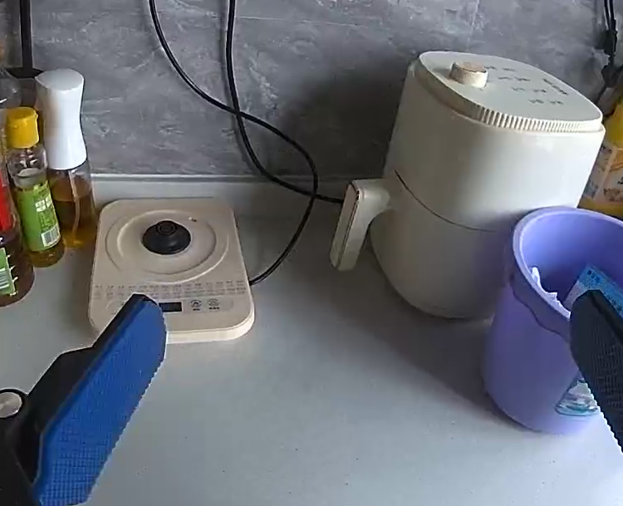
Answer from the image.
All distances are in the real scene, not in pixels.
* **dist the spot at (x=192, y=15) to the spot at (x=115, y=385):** 0.52 m
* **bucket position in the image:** (x=540, y=346)
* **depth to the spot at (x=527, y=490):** 0.41 m
